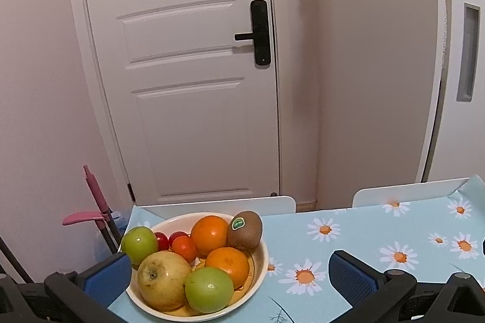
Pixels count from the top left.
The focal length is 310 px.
Do you think the white door or the cream bowl is closer to the camera?
the cream bowl
Would a 3 centimeters slot accommodate the kiwi widthwise?
no
Which sits closer to the camera, the kiwi or the yellow apple, in this frame?
the yellow apple
